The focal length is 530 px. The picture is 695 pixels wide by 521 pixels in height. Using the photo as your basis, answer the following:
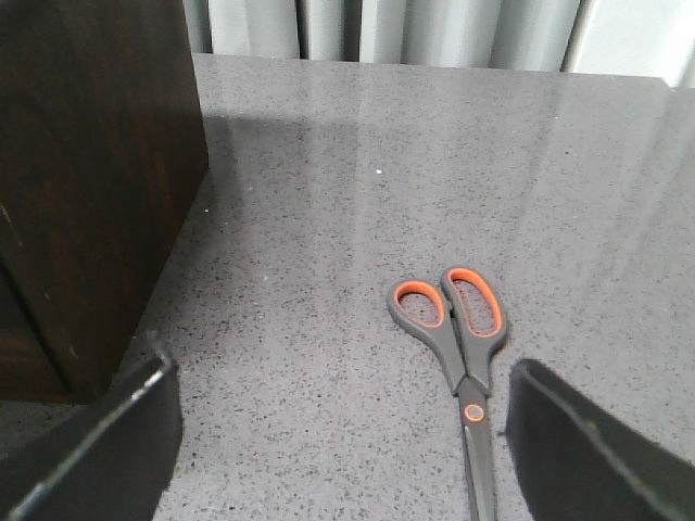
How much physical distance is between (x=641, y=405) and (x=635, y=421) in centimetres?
1.3

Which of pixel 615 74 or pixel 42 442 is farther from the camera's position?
pixel 615 74

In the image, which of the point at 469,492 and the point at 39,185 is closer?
the point at 39,185

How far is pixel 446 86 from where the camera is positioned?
2.074ft

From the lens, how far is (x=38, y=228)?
233 mm

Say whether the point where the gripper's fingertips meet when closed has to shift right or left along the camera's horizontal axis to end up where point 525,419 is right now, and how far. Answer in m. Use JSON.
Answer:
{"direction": "right", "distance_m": 0.030}

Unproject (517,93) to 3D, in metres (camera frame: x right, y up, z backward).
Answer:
(0.193, 0.181, -0.621)

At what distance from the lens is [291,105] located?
23.09 inches

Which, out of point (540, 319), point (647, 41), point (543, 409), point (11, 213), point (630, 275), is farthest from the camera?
point (647, 41)

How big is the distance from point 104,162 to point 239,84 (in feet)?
1.192

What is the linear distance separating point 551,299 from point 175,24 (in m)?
0.330

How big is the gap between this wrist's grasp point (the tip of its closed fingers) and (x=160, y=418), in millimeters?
42

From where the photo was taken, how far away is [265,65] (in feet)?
2.164

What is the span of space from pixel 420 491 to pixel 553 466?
0.212 metres

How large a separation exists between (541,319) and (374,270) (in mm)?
122

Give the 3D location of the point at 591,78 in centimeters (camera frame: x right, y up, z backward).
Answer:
(29.2, 20.8, -65.4)

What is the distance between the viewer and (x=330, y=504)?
0.889ft

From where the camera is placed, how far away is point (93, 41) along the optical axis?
268mm

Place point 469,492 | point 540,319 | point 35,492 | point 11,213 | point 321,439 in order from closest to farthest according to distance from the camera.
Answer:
point 35,492
point 11,213
point 469,492
point 321,439
point 540,319

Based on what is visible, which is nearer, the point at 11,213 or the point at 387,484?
the point at 11,213

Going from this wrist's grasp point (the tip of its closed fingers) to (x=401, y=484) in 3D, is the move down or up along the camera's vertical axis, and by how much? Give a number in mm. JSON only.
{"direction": "down", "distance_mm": 91}

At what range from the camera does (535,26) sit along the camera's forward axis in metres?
0.652

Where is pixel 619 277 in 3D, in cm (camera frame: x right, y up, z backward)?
(20.0, -2.1, -39.9)

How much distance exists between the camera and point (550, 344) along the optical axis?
1.151 feet

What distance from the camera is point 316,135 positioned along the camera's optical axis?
542 mm

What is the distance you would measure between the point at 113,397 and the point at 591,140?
0.554 meters

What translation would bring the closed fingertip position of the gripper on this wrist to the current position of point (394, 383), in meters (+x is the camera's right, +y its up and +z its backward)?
(0.026, -0.050, -0.207)
